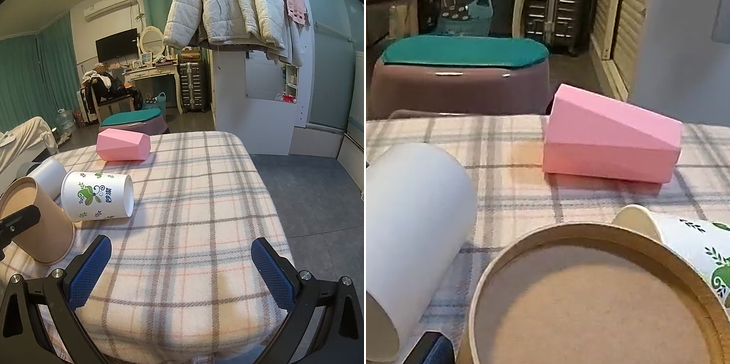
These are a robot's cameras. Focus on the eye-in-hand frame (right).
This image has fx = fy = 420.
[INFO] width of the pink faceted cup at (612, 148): 5.9 centimetres
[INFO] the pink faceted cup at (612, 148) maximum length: 9.8 centimetres
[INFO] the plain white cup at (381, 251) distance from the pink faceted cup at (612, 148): 18.0 centimetres
